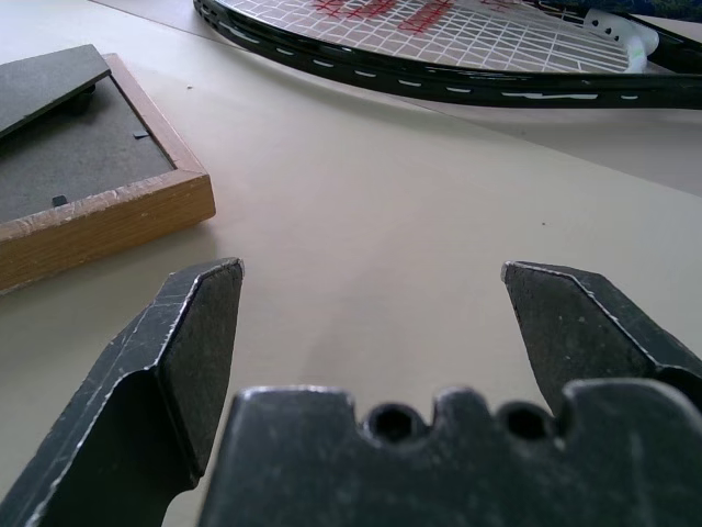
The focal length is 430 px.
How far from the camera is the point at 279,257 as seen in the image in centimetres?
16.1

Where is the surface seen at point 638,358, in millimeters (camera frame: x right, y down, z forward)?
(41, 13, 60)

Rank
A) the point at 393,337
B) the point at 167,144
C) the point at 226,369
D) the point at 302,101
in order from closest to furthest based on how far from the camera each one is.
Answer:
the point at 226,369 < the point at 393,337 < the point at 167,144 < the point at 302,101

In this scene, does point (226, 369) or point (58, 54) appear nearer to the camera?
point (226, 369)

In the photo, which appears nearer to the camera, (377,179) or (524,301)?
(524,301)

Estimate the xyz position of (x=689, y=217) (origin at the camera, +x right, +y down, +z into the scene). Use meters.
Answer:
(0.151, -0.020, 0.188)

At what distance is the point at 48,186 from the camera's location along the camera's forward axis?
15.8 centimetres

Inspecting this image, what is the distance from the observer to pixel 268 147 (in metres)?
0.21

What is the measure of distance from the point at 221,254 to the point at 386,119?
0.411 ft

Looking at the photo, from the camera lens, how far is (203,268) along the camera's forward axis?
0.273 ft

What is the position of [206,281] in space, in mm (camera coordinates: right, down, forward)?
(-25, 3, 78)

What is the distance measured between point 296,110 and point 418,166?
3.05 inches

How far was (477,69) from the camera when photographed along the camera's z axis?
0.768ft

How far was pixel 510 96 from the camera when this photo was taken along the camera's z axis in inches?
9.44

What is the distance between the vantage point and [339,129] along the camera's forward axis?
0.738 ft

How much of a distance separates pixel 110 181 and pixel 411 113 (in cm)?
15.7

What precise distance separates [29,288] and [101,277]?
0.076 ft

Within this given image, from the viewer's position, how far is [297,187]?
0.626 feet

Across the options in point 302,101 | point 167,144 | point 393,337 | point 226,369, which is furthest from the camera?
point 302,101

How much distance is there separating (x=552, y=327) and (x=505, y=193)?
0.12 metres

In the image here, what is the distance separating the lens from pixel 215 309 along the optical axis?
0.08 meters

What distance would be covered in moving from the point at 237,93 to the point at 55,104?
9.1 cm

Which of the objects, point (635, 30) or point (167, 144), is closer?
point (167, 144)
